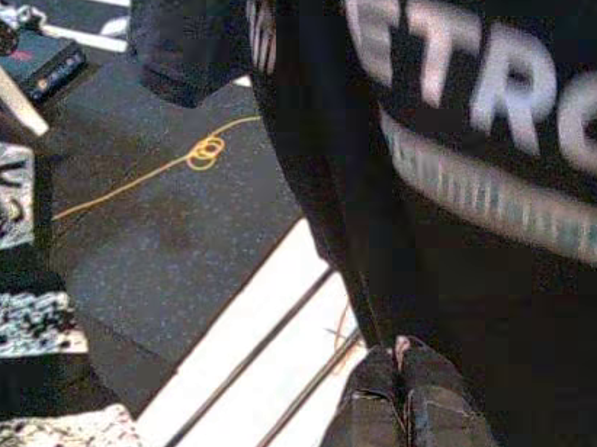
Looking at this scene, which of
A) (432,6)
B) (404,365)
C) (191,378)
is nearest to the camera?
(404,365)

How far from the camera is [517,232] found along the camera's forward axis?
0.26m

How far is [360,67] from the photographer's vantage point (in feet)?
0.90

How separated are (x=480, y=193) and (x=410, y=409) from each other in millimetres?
198

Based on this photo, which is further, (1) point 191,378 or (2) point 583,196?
(1) point 191,378

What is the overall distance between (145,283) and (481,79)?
0.95 metres

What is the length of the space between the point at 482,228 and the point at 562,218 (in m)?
0.04

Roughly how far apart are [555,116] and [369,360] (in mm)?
153

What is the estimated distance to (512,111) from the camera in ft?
0.73

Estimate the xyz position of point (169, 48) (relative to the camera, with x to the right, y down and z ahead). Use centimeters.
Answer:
(-9.6, -13.1, 46.4)

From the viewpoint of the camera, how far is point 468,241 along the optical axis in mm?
290

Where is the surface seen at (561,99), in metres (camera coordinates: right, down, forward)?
(0.092, -0.044, 0.204)

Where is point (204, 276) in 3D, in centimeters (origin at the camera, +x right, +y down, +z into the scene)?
(-16.9, 9.6, 107.5)

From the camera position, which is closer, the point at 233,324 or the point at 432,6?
the point at 432,6

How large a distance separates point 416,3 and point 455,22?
0.060ft

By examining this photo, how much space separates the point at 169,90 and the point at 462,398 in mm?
440

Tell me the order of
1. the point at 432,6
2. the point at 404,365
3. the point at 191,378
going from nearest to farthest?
the point at 404,365 → the point at 432,6 → the point at 191,378

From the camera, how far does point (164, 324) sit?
3.363ft

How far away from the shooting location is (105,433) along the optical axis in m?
0.30

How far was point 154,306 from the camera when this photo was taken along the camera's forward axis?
41.55 inches

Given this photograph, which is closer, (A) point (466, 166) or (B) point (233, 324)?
(A) point (466, 166)

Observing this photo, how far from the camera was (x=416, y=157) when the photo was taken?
0.28 m

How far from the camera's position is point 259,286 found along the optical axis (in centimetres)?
104.1
